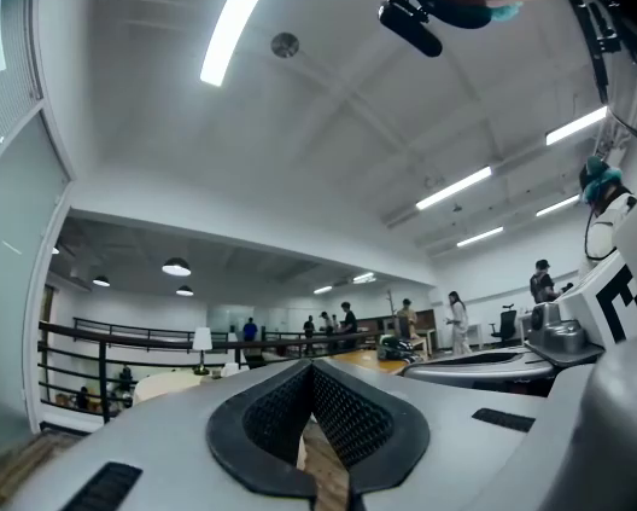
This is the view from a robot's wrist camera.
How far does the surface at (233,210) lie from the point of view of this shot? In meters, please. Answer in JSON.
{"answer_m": 2.085}
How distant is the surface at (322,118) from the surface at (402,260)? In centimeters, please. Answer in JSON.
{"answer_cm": 345.0}
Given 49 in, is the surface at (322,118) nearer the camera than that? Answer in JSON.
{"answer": false}
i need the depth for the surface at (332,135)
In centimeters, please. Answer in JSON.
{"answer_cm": 245.4}
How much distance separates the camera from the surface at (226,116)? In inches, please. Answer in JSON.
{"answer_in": 76.7}
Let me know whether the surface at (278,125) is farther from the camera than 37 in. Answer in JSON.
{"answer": true}
